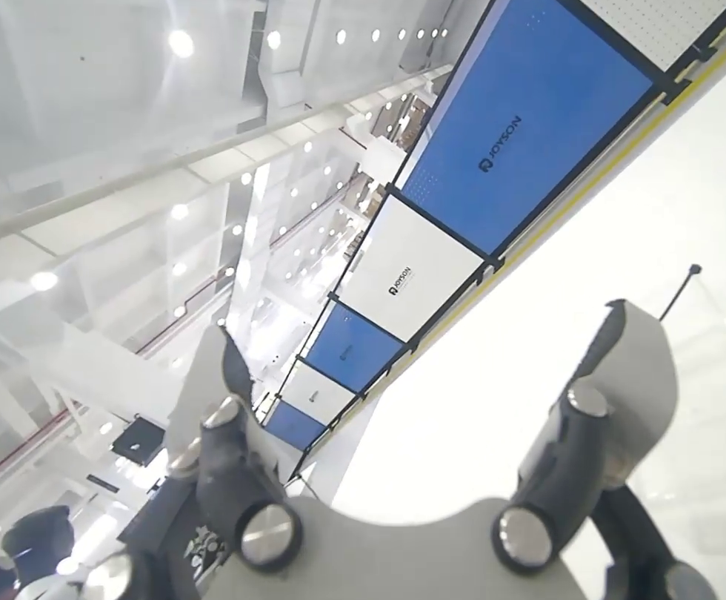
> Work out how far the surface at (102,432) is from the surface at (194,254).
222 centimetres
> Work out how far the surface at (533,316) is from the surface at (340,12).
522 centimetres
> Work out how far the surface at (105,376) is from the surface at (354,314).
244 centimetres
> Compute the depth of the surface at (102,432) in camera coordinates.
421 centimetres
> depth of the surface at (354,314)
276 centimetres
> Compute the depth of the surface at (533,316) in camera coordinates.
39 centimetres
